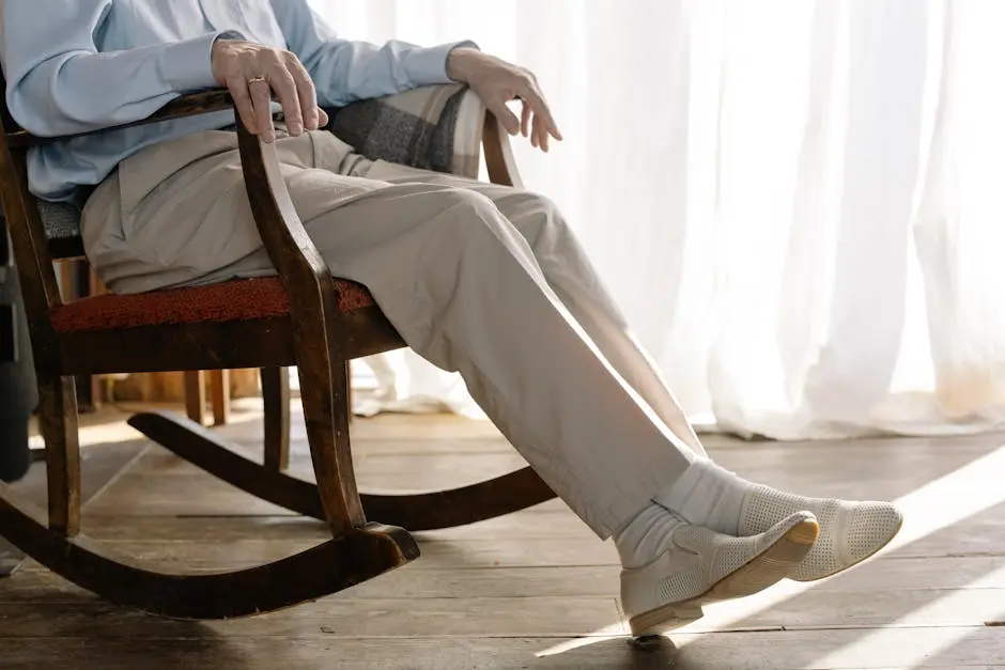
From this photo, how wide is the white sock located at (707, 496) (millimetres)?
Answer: 83 mm
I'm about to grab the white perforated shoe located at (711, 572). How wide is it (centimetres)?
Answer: 10.4 cm
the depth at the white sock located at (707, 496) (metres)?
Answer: 2.421 m
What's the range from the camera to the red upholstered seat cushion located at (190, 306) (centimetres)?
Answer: 265.8 cm
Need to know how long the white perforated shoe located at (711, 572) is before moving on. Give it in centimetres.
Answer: 27.0 cm
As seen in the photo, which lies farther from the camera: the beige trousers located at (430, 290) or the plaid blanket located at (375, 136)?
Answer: The plaid blanket
